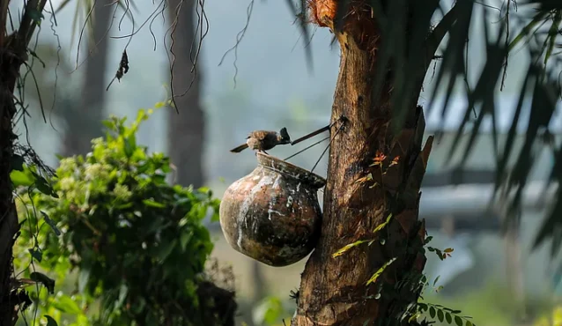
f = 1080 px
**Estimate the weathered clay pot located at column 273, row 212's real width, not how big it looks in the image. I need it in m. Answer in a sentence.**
The weathered clay pot located at column 273, row 212 is approximately 0.3 metres in width.

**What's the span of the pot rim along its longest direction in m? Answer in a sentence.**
Physically, the pot rim is about 0.2 metres in length.

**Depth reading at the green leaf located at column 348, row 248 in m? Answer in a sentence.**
Seen from the camera, the green leaf located at column 348, row 248 lies at a depth of 2.9 metres.

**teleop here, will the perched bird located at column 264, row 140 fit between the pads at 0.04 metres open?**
nope

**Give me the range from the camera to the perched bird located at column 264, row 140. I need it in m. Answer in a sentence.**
The camera is separated from the perched bird located at column 264, row 140 by 3.2 metres.

